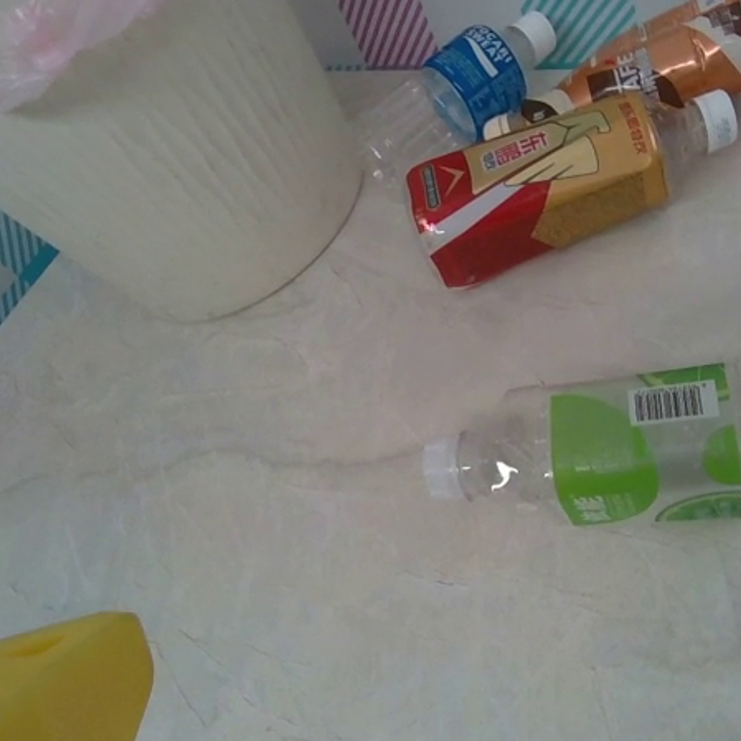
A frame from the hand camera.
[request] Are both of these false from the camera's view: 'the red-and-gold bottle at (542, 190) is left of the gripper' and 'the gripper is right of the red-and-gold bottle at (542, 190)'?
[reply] yes
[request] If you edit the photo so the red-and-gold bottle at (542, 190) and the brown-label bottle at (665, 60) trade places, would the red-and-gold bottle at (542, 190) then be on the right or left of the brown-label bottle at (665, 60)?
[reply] right
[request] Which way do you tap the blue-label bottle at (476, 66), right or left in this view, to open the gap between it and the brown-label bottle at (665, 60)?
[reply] left
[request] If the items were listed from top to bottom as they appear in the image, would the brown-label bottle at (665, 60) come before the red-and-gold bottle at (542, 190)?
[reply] yes
